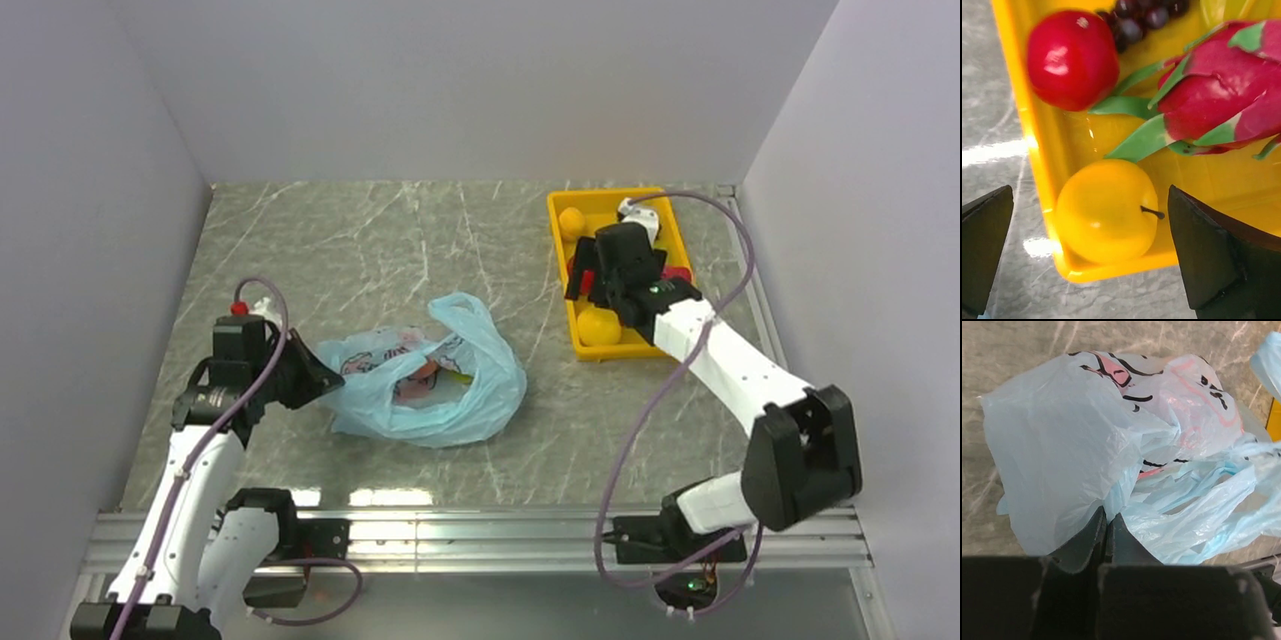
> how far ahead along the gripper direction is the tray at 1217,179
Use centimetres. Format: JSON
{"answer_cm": 7.3}
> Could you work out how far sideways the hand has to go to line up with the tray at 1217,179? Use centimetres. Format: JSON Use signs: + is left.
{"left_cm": -12.0}
